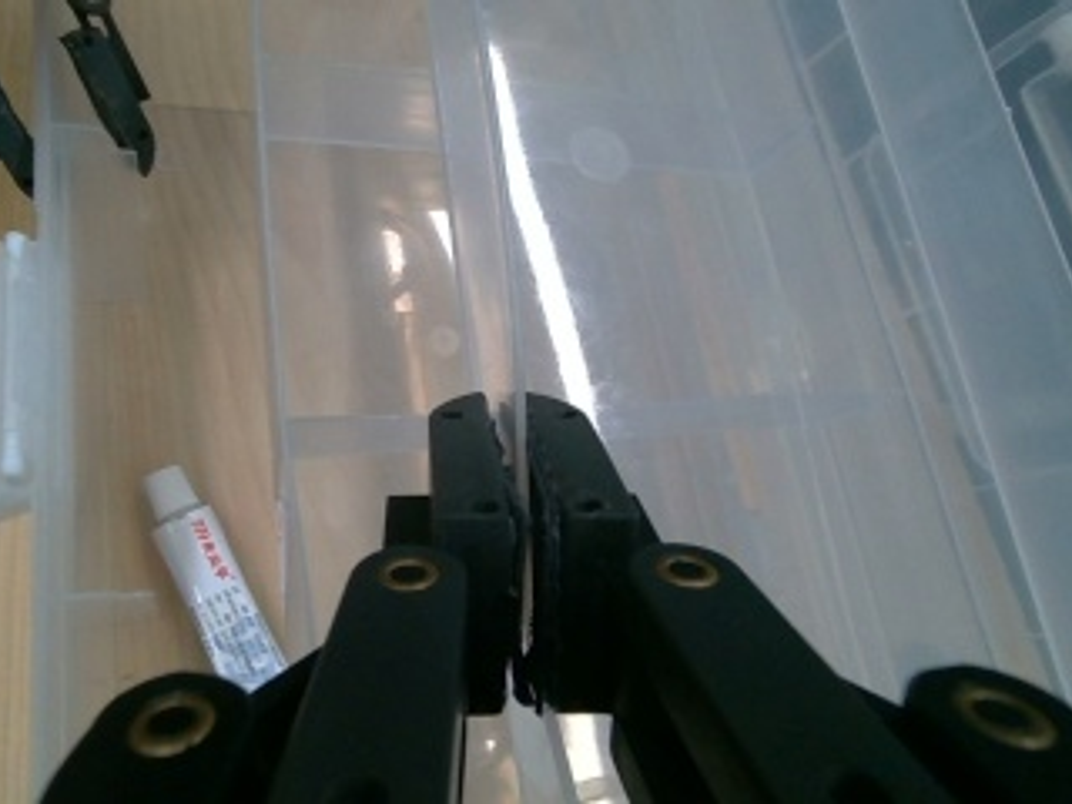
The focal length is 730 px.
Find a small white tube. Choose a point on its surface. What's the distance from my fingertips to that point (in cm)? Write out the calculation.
Where the fingertips would meet: pixel (498, 444), depth: about 11.2 cm
Small white tube: pixel (246, 661), depth: about 23.6 cm
Ahead = object depth - fingertip depth = 23.6 - 11.2 = 12.4 cm
Right of the fingertips: about -7.2 cm
Down from the fingertips: about 7.8 cm
Distance = sqrt(ahead^2 + right^2 + down^2) = sqrt(12.4^2 + (-7.2)^2 + 7.8^2) = 16.3 cm
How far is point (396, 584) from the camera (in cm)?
7.0
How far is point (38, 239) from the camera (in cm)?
18.1
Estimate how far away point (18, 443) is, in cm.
16.7
